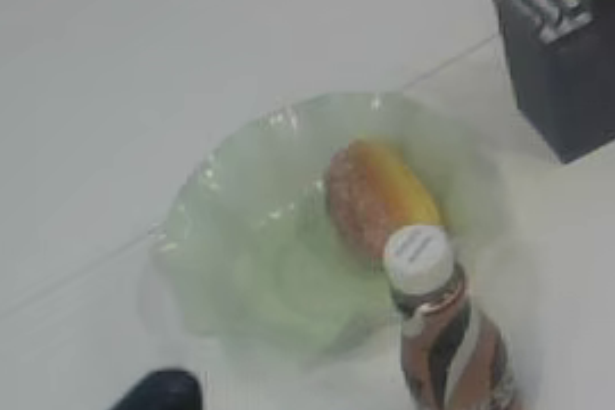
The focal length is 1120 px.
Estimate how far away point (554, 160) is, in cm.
77.2
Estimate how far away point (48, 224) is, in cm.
84.1
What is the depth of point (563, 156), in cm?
76.3
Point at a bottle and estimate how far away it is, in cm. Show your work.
Location: (454, 354)
Edges: (402, 361), (500, 332)
Apparent size = √((500 − 402)² + (361 − 332)²) = 102 px
Real size ≈ 5.2 cm
Distance from the camera = focal length × real size / apparent size = 1120 × 5.2 / 102 = 57.1 cm
